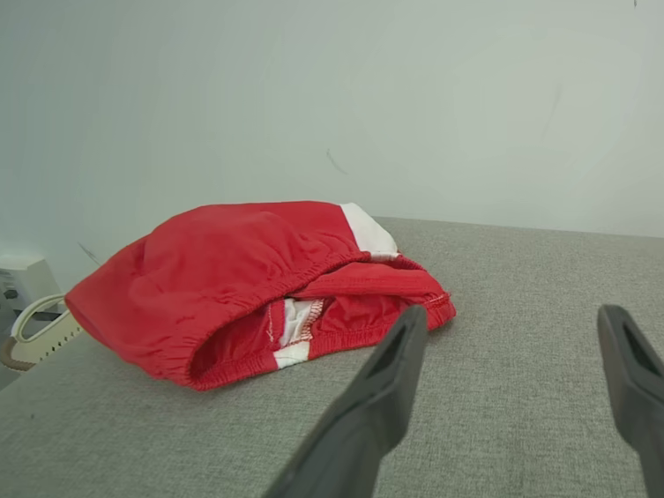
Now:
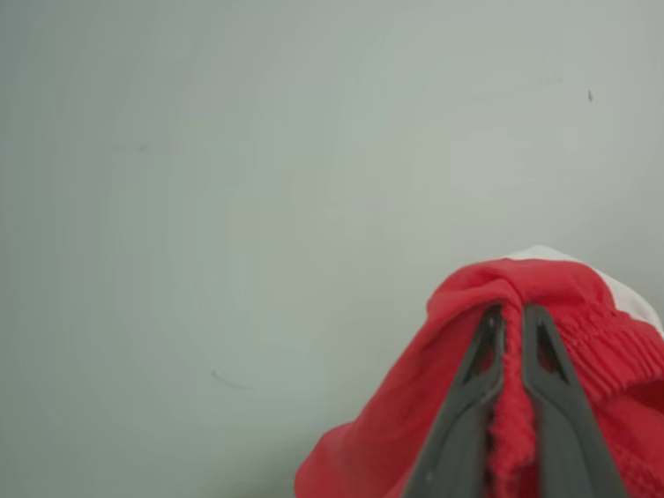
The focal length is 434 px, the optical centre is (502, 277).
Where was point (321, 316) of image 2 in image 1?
[423, 151]
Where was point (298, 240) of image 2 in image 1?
[423, 87]
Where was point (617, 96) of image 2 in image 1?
[655, 21]
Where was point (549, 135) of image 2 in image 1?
[602, 42]
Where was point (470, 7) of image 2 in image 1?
out of view
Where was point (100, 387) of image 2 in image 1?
[278, 168]
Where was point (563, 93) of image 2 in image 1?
[615, 13]
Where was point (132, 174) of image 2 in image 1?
[343, 22]
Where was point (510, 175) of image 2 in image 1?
[569, 68]
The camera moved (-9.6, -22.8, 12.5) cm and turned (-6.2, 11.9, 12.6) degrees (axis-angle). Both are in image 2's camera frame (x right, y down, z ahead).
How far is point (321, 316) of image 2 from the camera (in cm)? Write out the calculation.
Same point in image 1: (423, 151)
Lens distortion: small
Without the rotation = (423, 151) rotated by (6.2, -11.9, -12.6) degrees = (285, 121)
Shift in y = 121 - 316 = -195 px
Pixels from centre = 121 - 277 = -156 px
Depth = (focal length * move down - pixels from centre * move ahead) / shift = (434 * (-22.8) - (-156) * 12.5) / (-195) = (-9895.2 - (-1950)) / (-195) = -7945.2 / (-195) = 40.7 cm
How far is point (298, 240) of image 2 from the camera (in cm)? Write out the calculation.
Same point in image 1: (423, 87)
Lens distortion: small
Without the rotation = (423, 87) rotated by (6.2, -11.9, -12.6) degrees = (266, 47)
Shift in y = 47 - 240 = -193 px
Pixels from centre = 47 - 277 = -230 px
Depth = (focal length * move down - pixels from centre * move ahead) / shift = (434 * (-22.8) - (-230) * 12.5) / (-193) = (-9895.2 - (-2875)) / (-193) = -7020.2 / (-193) = 36.4 cm
